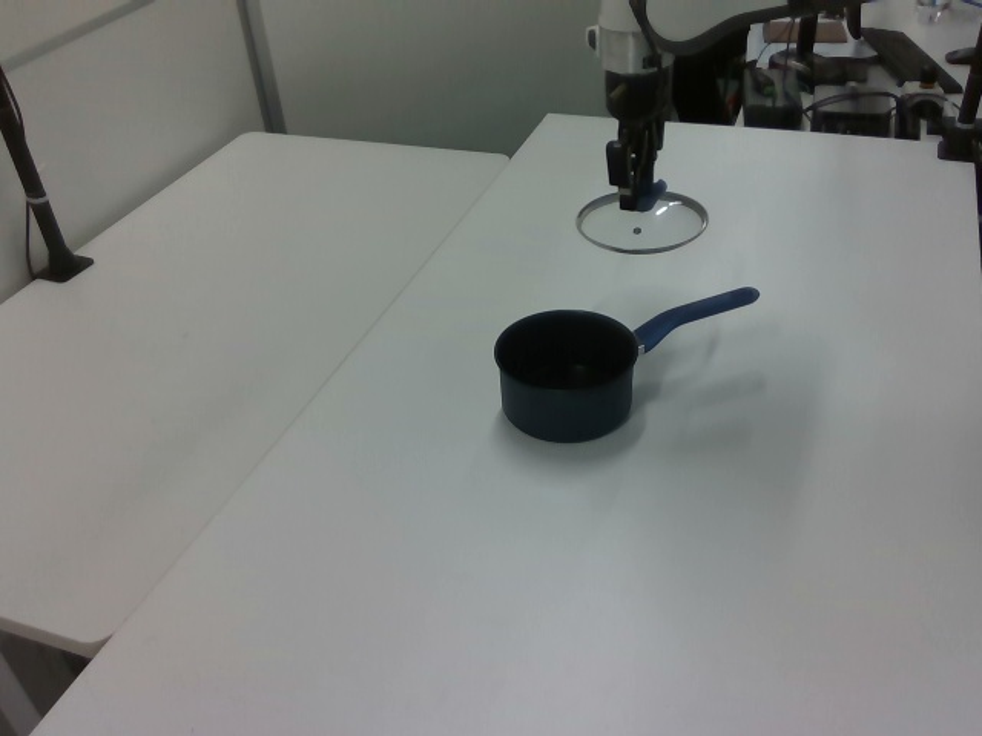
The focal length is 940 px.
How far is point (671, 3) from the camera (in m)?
0.914
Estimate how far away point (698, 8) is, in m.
0.908
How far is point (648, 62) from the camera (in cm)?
106.1
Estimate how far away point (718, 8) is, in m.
0.906
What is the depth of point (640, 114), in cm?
110.4
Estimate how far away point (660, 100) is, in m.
1.103
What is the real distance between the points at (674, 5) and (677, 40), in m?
0.036
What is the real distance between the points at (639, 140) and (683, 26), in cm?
22.3
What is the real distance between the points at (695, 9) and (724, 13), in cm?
2.8
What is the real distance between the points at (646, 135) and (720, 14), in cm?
23.6
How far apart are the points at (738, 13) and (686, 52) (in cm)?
6.8
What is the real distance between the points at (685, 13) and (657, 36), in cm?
4.0
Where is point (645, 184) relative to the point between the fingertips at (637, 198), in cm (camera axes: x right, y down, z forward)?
1.2, -2.1, 1.5
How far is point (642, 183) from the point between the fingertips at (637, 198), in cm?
2.9
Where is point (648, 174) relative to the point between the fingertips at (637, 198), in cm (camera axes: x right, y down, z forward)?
1.4, -3.2, 0.3
